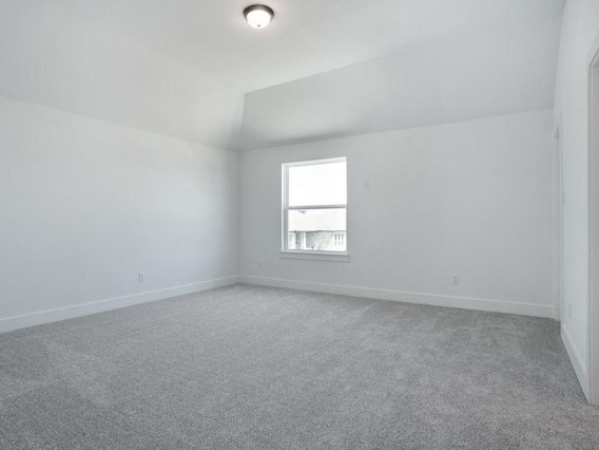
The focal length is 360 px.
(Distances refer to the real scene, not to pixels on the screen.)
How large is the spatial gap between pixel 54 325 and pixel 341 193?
3.89 meters

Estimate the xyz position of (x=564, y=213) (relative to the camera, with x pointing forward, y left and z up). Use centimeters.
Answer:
(308, -219, 9)

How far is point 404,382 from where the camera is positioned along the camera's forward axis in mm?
2365

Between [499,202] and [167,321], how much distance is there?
392cm

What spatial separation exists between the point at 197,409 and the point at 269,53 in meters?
3.29

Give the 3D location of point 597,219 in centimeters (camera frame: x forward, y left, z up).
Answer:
(210, -167, 3)

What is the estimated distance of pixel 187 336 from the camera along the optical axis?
3.31 metres

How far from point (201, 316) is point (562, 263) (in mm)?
3589

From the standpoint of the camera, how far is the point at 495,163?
4236 millimetres

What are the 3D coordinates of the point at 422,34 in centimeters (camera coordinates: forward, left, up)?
(341, -114, 177)

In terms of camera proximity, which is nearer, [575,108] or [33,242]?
[575,108]

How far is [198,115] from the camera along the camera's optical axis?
4.91m

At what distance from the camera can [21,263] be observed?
353 centimetres

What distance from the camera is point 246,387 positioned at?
229 centimetres

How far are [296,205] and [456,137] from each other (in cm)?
248

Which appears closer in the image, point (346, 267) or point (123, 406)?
point (123, 406)

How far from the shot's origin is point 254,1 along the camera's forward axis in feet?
9.26

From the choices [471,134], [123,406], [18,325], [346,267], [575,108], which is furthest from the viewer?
[346,267]

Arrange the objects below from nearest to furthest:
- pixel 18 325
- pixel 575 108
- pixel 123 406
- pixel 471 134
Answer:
pixel 123 406, pixel 575 108, pixel 18 325, pixel 471 134

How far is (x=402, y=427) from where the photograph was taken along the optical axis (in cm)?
185

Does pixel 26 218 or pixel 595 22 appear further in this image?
pixel 26 218

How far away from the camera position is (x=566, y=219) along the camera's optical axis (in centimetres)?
295

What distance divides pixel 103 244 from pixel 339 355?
10.1ft
